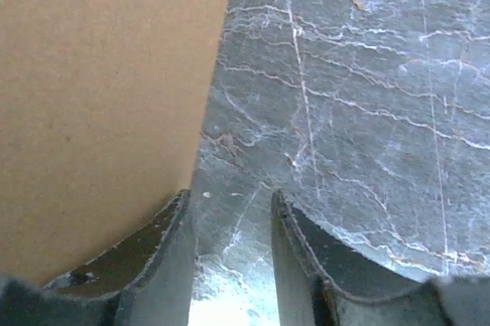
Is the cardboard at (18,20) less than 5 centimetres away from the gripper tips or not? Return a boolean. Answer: false
